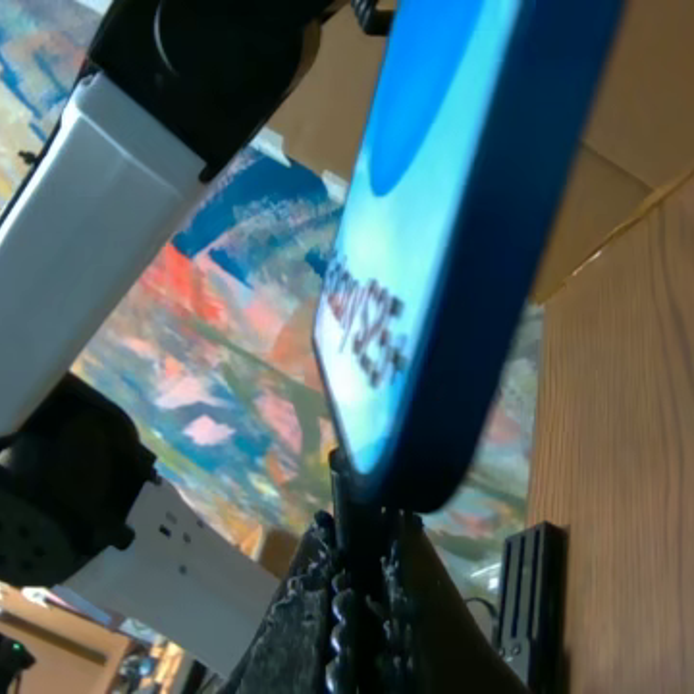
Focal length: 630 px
Prompt: How far does the phone seen at [494, 60] sit from the gripper fingertips?
Response: 7.4 cm

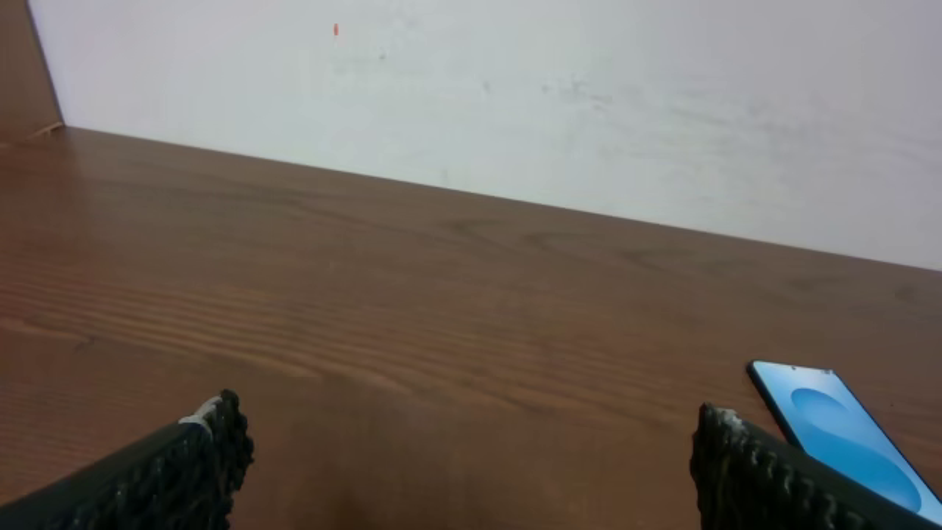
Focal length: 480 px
Prompt: How far does the phone seen at [826, 421] sit from the gripper fingertips?
Response: 36.1 cm

